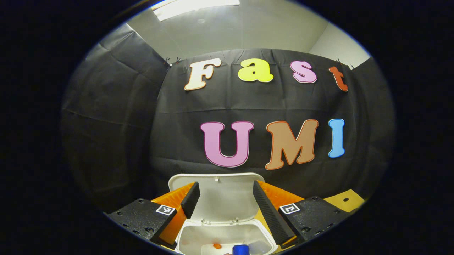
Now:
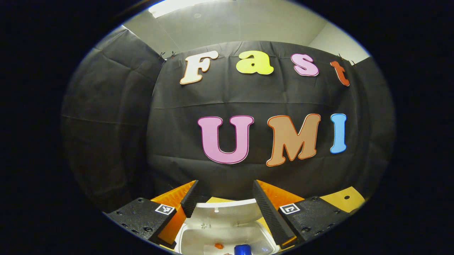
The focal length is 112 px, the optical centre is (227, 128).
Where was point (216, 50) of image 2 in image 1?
[219, 57]
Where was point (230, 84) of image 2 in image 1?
[232, 91]
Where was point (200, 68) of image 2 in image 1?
[203, 75]
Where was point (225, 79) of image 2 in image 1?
[228, 86]
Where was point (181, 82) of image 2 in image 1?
[185, 88]
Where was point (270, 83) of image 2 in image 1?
[270, 90]
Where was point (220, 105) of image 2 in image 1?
[222, 111]
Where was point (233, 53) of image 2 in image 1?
[236, 61]
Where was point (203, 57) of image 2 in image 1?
[206, 64]
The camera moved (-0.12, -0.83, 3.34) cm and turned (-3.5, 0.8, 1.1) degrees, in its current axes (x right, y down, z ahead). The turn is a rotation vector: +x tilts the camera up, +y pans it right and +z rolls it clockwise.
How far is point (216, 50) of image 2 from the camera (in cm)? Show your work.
In image 1: (219, 57)
Lens distortion: too large to triangulate
Depth by eye: about 62.5 cm
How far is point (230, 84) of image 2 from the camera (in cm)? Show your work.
In image 1: (232, 91)
Lens distortion: too large to triangulate
Depth by eye: about 58.9 cm
